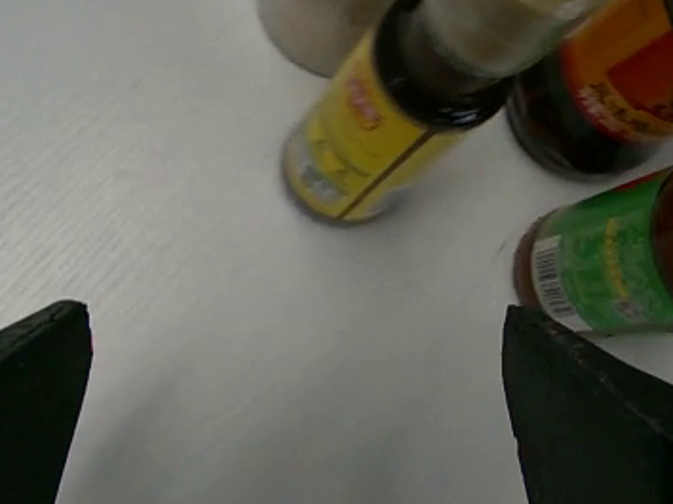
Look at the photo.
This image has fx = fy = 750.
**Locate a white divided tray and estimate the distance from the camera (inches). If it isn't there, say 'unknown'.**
unknown

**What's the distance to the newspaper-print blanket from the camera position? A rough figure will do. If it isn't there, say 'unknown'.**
unknown

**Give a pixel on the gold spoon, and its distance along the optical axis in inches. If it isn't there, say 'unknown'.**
unknown

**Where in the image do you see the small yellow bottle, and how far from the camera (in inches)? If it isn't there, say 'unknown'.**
381,116, 7 inches

